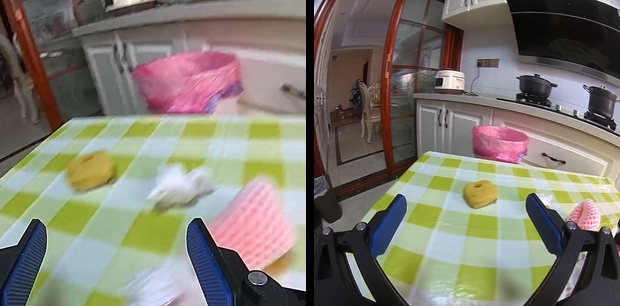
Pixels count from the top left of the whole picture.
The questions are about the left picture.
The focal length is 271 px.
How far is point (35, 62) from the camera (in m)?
1.357
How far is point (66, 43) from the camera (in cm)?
146.9
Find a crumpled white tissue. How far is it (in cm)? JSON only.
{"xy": [180, 187], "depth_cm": 29.1}
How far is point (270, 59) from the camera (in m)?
0.520
